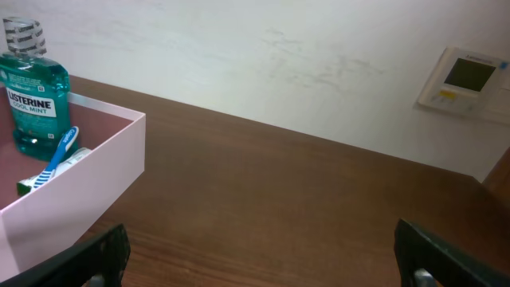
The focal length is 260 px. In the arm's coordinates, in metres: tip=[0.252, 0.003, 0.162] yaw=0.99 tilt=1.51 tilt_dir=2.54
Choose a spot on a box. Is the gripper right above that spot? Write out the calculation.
Box: at (46, 218)
Where the gripper would land: below the picture
Gap right in the picture ≈ -0.150 m
Gap up in the picture ≈ 0.092 m
Picture right, in the arm's axes = (cos(yaw), sin(yaw)) = (cos(0.99), sin(0.99)) = (0.549, 0.836)
Picture up, in the arm's axes = (-sin(yaw), cos(yaw)) = (-0.836, 0.549)
Move = gap right × picture right + gap up × picture up = -0.150 × (0.549, 0.836) + 0.092 × (-0.836, 0.549) = (-0.159, -0.075) m
New position = tip + move = (0.252, 0.003) + (-0.159, -0.075) = (0.093, -0.072) m
Length of the move = √((-0.159)² + (-0.075)²) = 0.176 m
Lined up (within 0.02 m)? 0.176 ≥ 0.02, so no
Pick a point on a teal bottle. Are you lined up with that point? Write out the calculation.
Teal bottle: at (34, 76)
Where the gripper would land: below the picture
Gap right in the picture ≈ -0.244 m
Gap up in the picture ≈ 0.225 m
Picture right, in the arm's axes = (cos(yaw), sin(yaw)) = (cos(0.99), sin(0.99)) = (0.549, 0.836)
Picture up, in the arm's axes = (-sin(yaw), cos(yaw)) = (-0.836, 0.549)
Move = gap right × picture right + gap up × picture up = -0.244 × (0.549, 0.836) + 0.225 × (-0.836, 0.549) = (-0.322, -0.080) m
New position = tip + move = (0.252, 0.003) + (-0.322, -0.080) = (-0.070, -0.077) m
Length of the move = √((-0.322)² + (-0.080)²) = 0.332 m
Lined up (within 0.02 m)? 0.332 ≥ 0.02, so no
